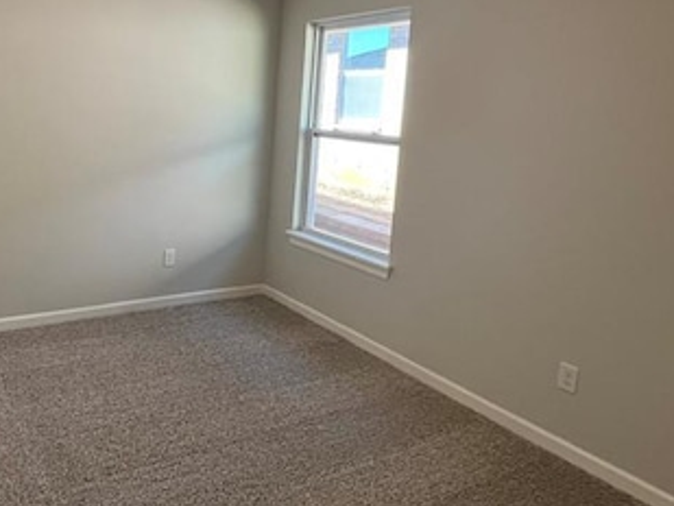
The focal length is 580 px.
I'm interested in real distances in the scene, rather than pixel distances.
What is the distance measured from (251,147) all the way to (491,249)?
1812mm

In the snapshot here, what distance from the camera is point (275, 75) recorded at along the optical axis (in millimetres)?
4015

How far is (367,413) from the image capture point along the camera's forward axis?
9.69ft

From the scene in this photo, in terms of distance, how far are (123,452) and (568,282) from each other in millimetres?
1957

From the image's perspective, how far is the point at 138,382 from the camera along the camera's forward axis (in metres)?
2.87

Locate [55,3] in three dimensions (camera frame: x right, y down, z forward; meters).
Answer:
(-1.57, -1.40, 2.85)

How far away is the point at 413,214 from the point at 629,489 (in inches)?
55.6

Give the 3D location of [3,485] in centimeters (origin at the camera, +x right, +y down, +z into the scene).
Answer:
(-121, 84, 202)

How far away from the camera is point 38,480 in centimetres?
208

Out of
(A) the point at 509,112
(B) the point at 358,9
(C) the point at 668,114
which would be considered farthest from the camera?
(B) the point at 358,9

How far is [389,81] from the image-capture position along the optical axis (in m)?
3.46

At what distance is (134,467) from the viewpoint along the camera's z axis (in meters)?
2.25

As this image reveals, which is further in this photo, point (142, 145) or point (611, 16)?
point (142, 145)

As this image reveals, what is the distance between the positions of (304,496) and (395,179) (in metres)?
1.74

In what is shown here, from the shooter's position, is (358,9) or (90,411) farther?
(358,9)

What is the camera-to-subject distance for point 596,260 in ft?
8.76

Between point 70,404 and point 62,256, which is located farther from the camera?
point 62,256

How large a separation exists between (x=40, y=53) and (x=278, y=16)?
1.71 metres

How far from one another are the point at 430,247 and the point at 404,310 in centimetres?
40

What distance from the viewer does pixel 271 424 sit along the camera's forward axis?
2.72m

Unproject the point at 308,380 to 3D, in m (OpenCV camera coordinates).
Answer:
(-0.19, 0.63, 3.18)

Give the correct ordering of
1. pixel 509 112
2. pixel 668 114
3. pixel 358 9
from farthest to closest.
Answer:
pixel 358 9
pixel 509 112
pixel 668 114

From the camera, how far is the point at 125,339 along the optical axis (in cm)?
331
